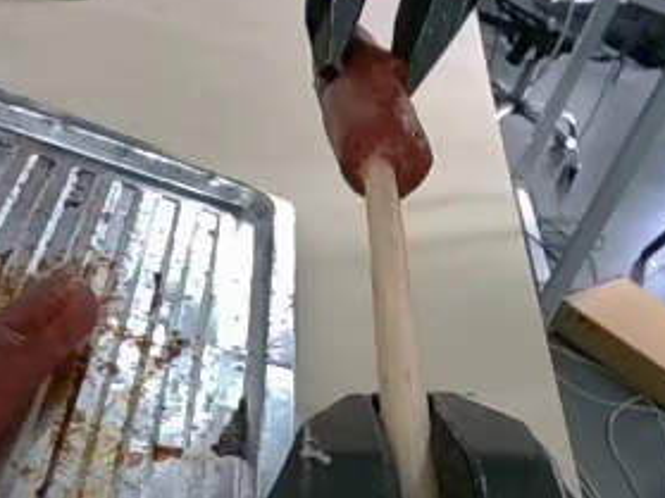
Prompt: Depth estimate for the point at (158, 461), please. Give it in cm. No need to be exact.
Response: roughly 20 centimeters

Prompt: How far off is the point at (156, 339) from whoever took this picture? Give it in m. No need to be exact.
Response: roughly 0.24 meters

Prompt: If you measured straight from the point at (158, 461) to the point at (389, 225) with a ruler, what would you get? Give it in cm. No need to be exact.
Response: roughly 9 centimeters

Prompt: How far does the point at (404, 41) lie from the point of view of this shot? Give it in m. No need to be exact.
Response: roughly 0.22 meters

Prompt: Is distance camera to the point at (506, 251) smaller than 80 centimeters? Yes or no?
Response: yes

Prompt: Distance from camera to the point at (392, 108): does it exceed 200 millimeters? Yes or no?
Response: no

